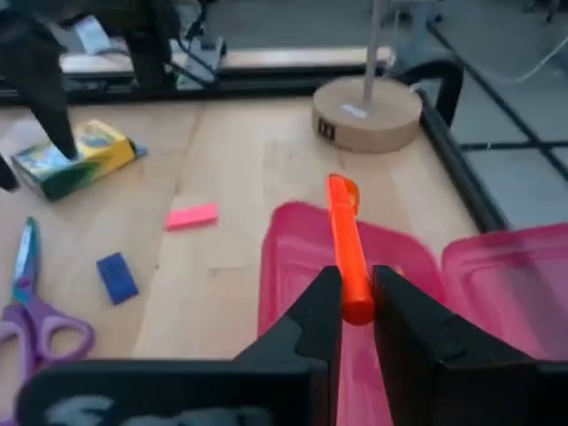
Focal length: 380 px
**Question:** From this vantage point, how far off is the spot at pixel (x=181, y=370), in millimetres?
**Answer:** Depth: 36 millimetres.

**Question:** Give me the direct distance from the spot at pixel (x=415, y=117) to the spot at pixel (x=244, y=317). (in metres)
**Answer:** Roughly 0.309 metres in a straight line.

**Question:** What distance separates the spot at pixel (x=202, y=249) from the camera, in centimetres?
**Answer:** About 35.4 centimetres.

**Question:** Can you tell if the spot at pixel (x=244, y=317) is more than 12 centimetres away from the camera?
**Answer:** Yes

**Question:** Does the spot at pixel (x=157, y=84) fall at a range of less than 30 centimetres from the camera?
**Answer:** No

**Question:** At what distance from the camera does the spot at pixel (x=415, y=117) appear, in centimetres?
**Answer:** Roughly 44.8 centimetres from the viewpoint.

